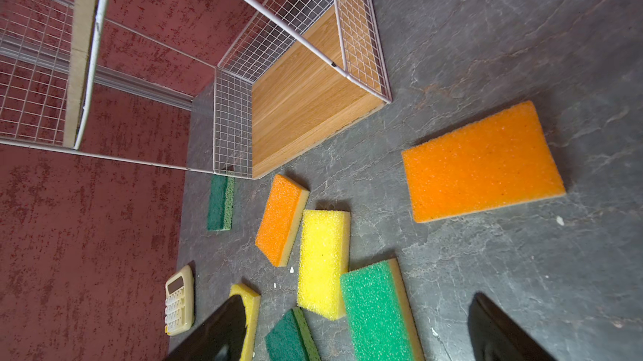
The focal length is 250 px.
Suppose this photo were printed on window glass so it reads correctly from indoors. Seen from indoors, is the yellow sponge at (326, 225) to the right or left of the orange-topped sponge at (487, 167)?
left
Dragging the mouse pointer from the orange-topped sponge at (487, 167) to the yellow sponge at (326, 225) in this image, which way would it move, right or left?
left
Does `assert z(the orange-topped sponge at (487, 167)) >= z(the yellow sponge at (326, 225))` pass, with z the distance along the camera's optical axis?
no
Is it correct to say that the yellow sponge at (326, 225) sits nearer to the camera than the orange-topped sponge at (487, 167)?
no
